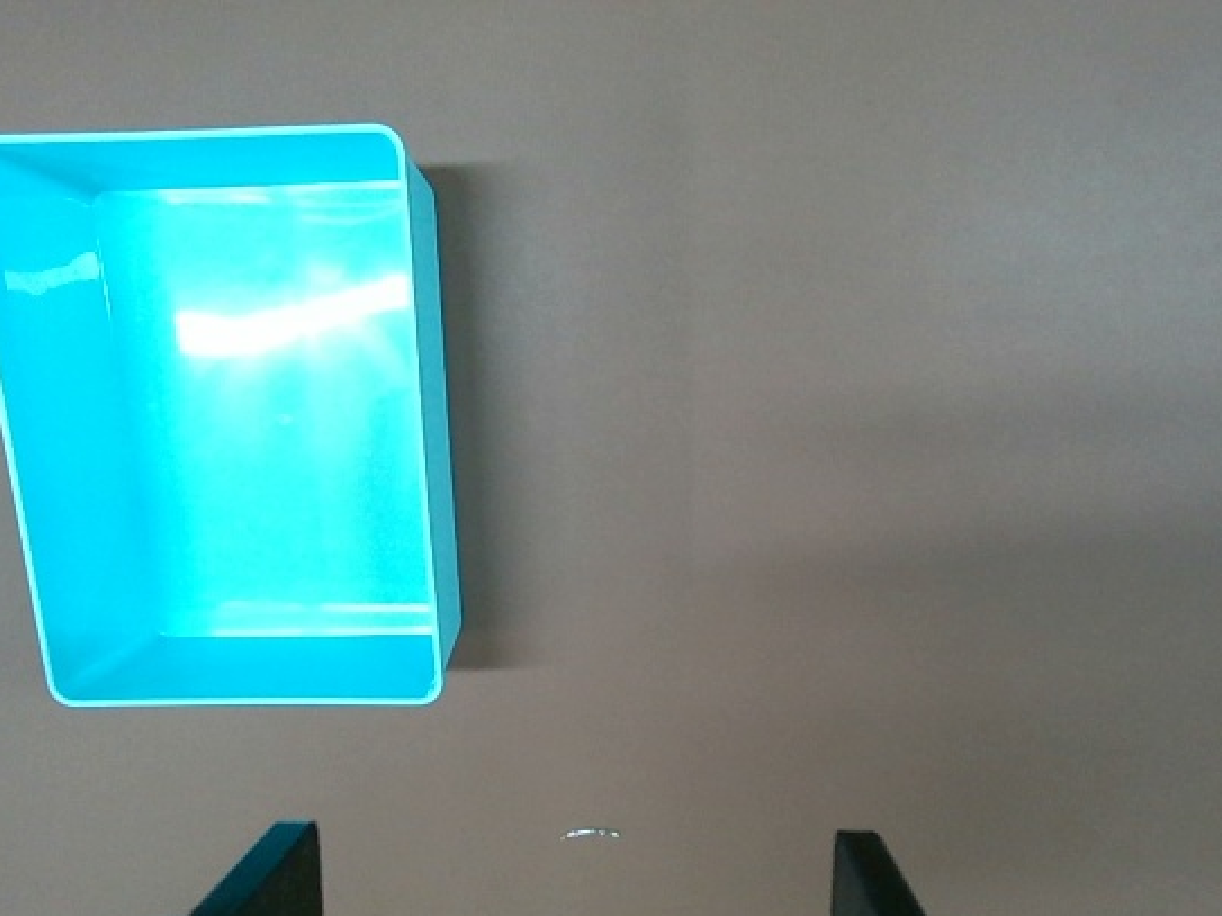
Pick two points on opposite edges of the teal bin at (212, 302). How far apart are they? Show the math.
True size ≈ 32.4 cm
Edge pixels: (191, 131), (227, 701)
Size in pixels = sqrt((227 - 191)^2 + (701 - 131)^2) = 571 px
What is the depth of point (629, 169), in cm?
54.4
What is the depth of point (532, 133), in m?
0.540
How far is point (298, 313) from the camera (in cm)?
56.8
